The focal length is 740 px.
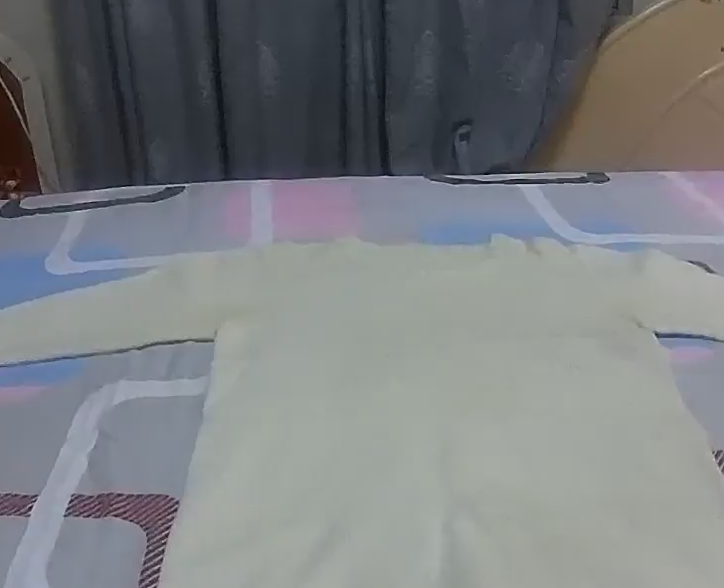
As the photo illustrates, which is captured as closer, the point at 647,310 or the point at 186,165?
the point at 647,310

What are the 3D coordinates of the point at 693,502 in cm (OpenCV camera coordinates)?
(21.6, 12.5, 42.9)

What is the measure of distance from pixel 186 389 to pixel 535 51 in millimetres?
1373

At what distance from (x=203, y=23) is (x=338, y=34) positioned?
311 mm

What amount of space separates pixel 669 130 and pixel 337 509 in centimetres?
168.2

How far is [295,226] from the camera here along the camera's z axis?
32.18 inches

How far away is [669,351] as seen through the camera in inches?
23.14

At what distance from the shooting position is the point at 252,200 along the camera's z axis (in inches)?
35.29

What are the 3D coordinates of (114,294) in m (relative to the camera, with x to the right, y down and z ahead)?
(-0.237, -0.004, 0.686)

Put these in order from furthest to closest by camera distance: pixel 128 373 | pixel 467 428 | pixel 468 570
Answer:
1. pixel 128 373
2. pixel 467 428
3. pixel 468 570

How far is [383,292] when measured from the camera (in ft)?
2.210

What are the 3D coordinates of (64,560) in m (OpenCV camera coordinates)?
(-0.179, 0.154, 0.394)

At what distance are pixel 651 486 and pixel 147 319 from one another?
446 millimetres

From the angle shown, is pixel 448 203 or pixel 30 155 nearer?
pixel 448 203

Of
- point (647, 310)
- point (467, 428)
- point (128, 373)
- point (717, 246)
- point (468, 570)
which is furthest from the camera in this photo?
point (717, 246)

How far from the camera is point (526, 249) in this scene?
0.759 meters

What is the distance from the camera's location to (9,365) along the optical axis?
1.921ft

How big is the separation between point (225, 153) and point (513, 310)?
4.042 feet

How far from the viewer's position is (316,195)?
90.1 cm

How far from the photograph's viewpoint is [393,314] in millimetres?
640

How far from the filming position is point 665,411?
0.513 meters

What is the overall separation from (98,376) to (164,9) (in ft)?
4.079

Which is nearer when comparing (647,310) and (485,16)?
(647,310)
